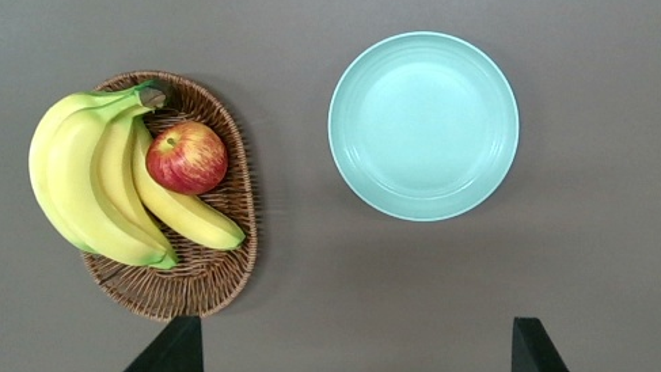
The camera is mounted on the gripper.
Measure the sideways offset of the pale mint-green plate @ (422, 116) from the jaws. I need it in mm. 42 mm to the right
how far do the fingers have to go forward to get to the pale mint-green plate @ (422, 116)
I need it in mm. 403 mm
